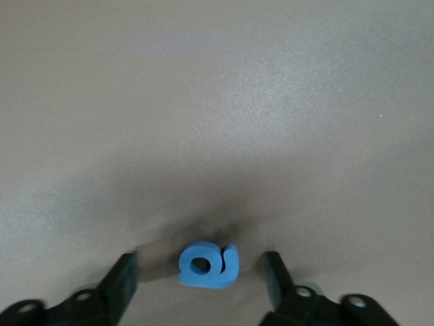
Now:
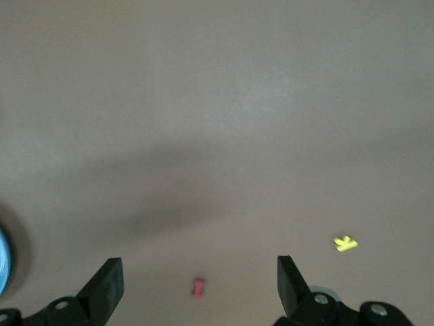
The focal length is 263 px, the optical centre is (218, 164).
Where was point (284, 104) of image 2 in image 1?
out of view
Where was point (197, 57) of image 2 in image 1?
out of view
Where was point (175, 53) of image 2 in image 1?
out of view
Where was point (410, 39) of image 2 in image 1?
out of view
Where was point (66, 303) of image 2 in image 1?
on the gripper
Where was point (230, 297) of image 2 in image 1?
out of view
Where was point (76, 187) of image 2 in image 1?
out of view
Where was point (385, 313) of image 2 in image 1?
on the gripper
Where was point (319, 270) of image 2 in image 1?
out of view
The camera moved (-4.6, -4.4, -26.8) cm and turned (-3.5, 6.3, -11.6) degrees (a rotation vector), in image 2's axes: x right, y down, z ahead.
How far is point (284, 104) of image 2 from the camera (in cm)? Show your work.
Match in image 1: out of view, so can't triangulate
Depth: about 39.7 cm
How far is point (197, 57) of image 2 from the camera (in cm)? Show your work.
Match in image 1: out of view, so can't triangulate
Depth: about 38.3 cm
